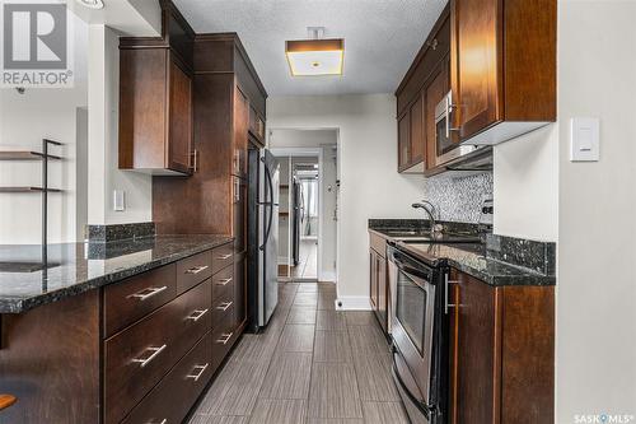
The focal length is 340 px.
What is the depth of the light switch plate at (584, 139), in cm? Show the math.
Opposite edges: (584, 117), (584, 161)
True span ≈ 14.8 cm
Apparent span = 161 − 117 = 44 px
Distance from the camera = focal length × true span / apparent span = 340 × 14.8 / 44 = 114.4 cm
